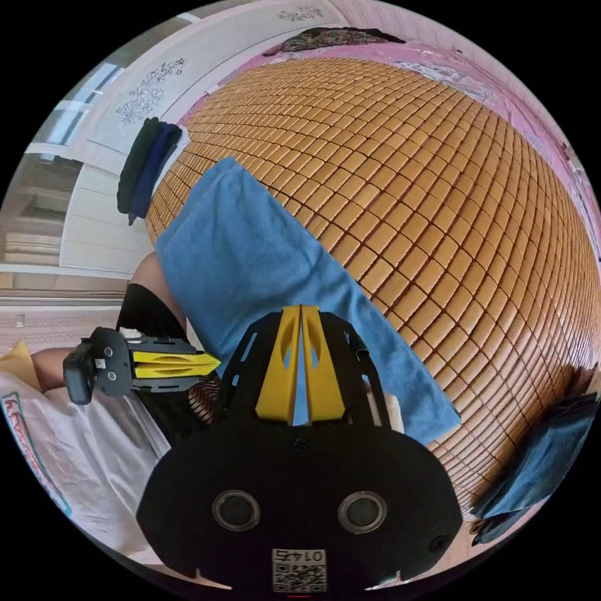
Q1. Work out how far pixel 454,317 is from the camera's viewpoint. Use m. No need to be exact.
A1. 0.16 m

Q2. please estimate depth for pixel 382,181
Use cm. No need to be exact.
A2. 19 cm

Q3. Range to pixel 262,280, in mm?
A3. 233 mm

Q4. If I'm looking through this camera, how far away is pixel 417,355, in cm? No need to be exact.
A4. 18 cm

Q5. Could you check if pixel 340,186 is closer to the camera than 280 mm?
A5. yes

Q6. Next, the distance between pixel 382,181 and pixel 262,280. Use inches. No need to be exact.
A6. 9 in

